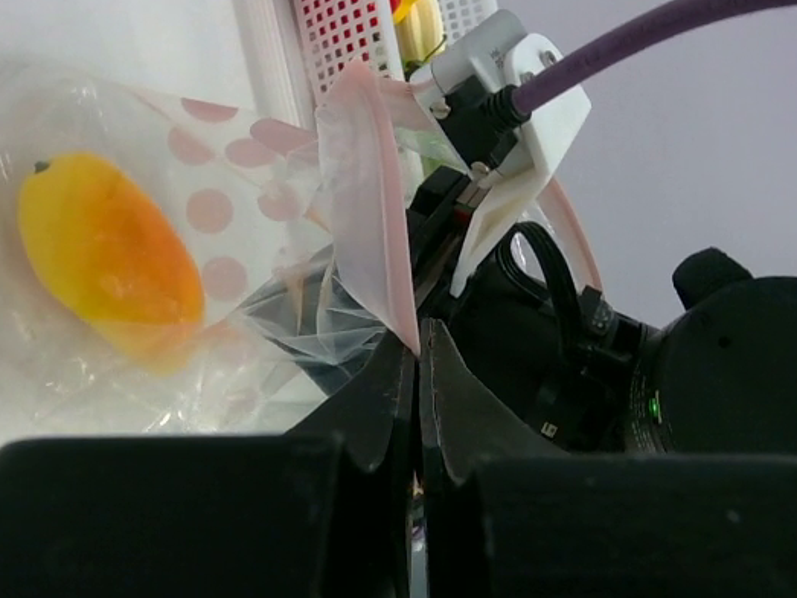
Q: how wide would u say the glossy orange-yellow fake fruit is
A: The glossy orange-yellow fake fruit: about 7 cm.
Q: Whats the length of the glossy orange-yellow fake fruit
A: Looks like 11 cm.
